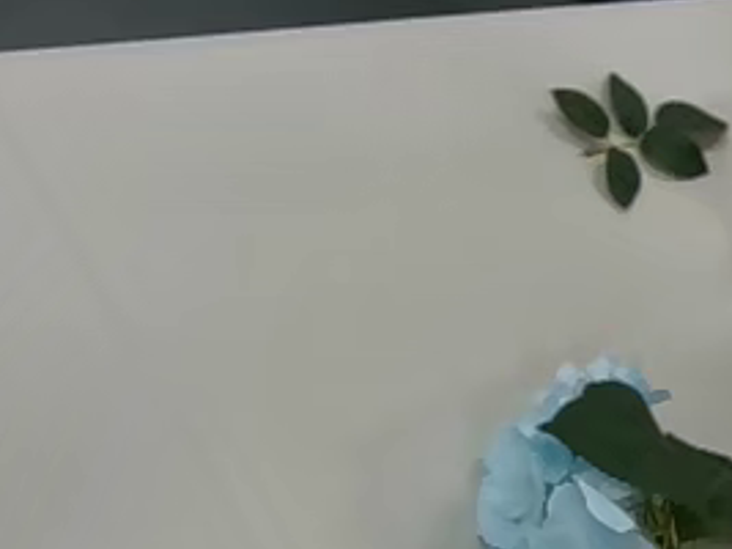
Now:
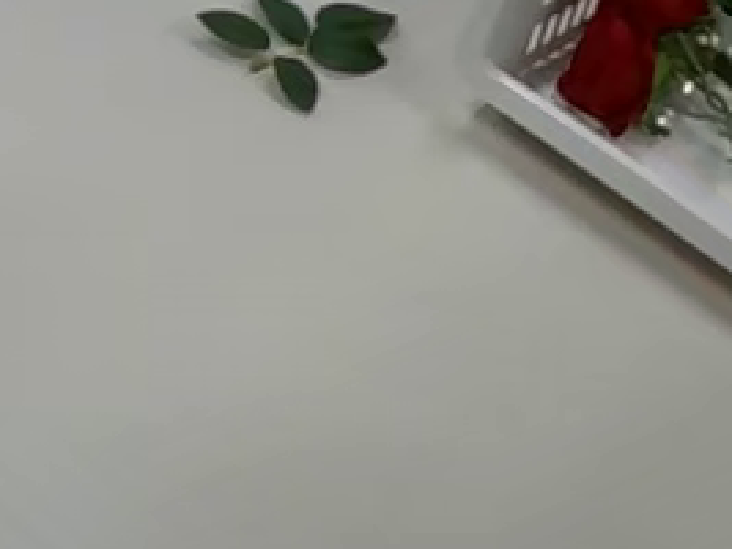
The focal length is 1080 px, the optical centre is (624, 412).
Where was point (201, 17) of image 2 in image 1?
[554, 94]
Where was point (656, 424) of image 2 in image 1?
out of view
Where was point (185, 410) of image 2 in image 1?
[439, 490]
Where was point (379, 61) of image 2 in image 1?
[702, 169]
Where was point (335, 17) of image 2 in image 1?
[673, 116]
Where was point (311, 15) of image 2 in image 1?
[652, 109]
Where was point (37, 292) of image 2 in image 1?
[344, 336]
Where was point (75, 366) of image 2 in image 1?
[357, 420]
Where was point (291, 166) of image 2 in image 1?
[596, 261]
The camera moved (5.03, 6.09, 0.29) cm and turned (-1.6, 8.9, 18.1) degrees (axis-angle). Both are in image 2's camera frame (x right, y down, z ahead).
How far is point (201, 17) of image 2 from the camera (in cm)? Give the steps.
In image 1: (554, 94)
Lens distortion: small
Corrected for the turn = (554, 94) rotated by (1.6, -8.9, -18.1) degrees = (279, 117)
Disparity in y = 117 - 17 = 100 px
Pixels from centre = 117 - 412 = -295 px
Depth = (focal length * move down - pixels from centre * move ahead) / disparity = (1080 * 6.09 - (-295) * 0.29) / 100 = (6577.2 - (-85.55)) / 100 = 6662.75 / 100 = 66.6 cm
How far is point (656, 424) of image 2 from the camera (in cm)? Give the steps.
In image 1: out of view, so can't triangulate
Depth ~ 62.0 cm
